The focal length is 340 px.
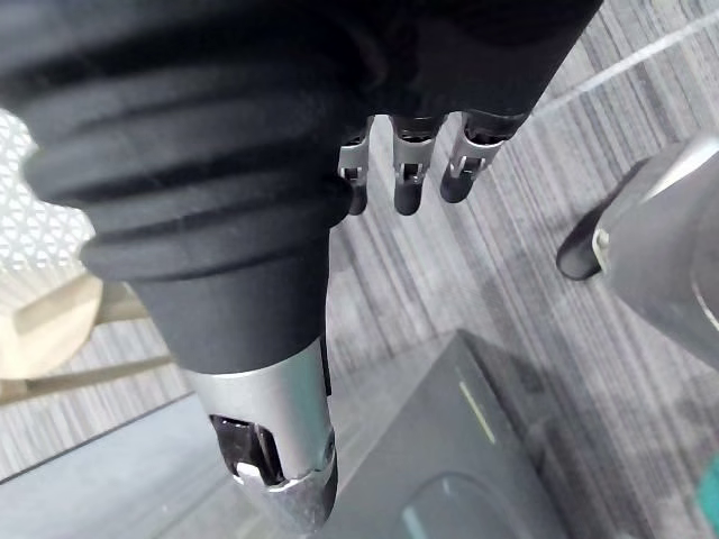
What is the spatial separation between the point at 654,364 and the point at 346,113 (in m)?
0.634

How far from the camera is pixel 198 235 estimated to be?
5.1 cm

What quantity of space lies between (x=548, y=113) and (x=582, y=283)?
10.21 inches

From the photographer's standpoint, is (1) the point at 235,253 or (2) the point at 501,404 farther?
(2) the point at 501,404

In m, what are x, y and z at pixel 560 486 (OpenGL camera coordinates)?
(0.343, -0.335, -0.557)

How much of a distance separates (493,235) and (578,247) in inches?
4.61

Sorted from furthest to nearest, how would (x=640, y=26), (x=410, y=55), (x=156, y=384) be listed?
(x=156, y=384)
(x=640, y=26)
(x=410, y=55)

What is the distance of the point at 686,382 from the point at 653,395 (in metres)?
0.046

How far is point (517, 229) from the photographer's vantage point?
1.777 ft

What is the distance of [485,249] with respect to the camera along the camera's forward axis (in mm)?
563

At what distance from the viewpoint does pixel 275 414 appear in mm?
63

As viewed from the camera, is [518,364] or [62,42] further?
[518,364]

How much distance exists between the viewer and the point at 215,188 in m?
0.050

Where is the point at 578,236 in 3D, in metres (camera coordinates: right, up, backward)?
(0.332, 0.067, -0.499)

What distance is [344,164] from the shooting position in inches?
5.27

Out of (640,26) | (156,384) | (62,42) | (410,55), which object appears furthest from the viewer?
(156,384)

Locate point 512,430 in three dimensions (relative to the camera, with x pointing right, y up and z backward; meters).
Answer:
(0.273, -0.250, -0.576)

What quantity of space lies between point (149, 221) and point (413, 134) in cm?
11.6

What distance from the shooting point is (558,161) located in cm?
50.9

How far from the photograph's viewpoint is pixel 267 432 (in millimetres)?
64

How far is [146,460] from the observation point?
0.557 m

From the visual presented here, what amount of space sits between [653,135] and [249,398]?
0.629 m

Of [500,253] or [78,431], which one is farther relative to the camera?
[78,431]
